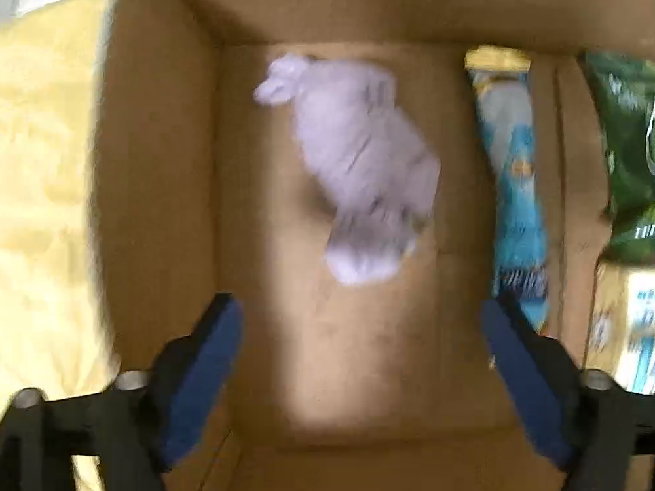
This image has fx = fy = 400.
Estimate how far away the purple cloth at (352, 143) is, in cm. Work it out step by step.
True size ≈ 10.0 cm
Opposite edges: (316, 58), (402, 258)
Size in the image = √((402 − 316)² + (258 − 58)²) = 218 px
Depth = focal length × true size ÷ size in the image = 400 × 10.0 ÷ 218 = 18.3 cm
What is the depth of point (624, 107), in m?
0.193
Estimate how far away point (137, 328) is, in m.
0.118
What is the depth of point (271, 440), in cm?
20.6
